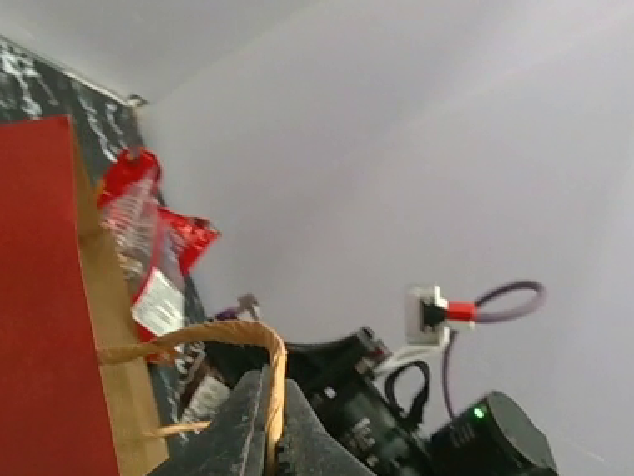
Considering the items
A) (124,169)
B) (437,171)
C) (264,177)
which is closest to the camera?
(124,169)

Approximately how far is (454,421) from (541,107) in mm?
537

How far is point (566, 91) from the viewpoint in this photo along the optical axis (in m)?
0.834

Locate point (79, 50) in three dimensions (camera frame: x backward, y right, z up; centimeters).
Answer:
(-87.9, -31.7, 24.8)

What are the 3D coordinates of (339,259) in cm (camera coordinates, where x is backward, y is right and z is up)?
(-90.5, 3.0, -3.1)

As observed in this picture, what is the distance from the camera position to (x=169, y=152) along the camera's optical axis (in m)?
1.034

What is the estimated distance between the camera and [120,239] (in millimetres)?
649

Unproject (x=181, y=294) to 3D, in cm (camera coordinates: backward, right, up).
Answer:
(-72.6, -15.3, -6.4)

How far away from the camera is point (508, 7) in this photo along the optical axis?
881mm

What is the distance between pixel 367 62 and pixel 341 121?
3.45 inches

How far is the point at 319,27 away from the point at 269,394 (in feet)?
3.013

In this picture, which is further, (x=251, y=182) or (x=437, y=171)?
(x=251, y=182)

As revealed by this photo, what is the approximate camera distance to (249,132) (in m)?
0.990

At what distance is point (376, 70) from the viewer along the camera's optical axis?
936 millimetres

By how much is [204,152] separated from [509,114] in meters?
0.443

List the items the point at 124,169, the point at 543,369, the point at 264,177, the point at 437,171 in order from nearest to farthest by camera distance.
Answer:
the point at 124,169 → the point at 543,369 → the point at 437,171 → the point at 264,177

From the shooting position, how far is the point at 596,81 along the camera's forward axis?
2.702 feet

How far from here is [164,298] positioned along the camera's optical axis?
69.1 centimetres

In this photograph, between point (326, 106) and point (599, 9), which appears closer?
point (599, 9)

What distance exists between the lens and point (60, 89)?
0.837 m

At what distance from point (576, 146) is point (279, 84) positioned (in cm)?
42.1

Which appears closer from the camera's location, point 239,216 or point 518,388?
point 518,388

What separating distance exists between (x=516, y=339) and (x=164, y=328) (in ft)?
1.396
